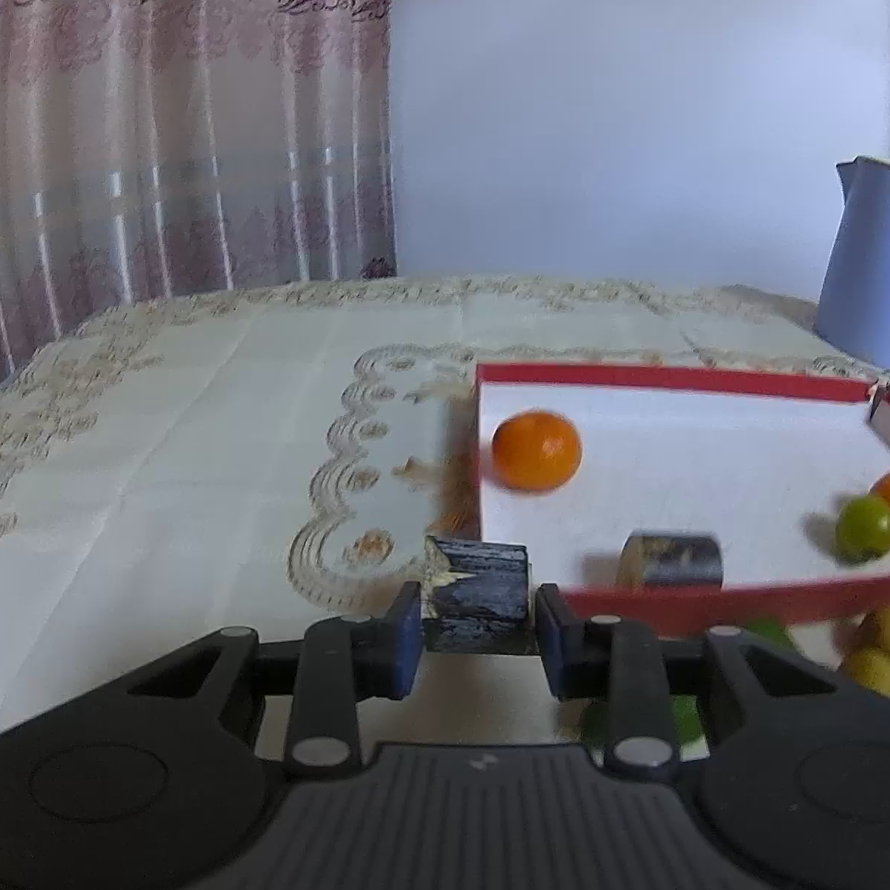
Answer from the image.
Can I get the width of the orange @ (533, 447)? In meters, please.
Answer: About 0.044m.
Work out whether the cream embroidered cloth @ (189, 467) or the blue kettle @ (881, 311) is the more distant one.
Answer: The blue kettle lies farther out.
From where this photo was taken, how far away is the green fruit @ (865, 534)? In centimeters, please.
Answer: It's 21.9cm away.
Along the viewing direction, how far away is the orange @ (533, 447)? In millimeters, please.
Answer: Close to 260mm.
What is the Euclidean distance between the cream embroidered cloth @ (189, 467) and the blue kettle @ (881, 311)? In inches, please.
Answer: That's roughly 25.2in.
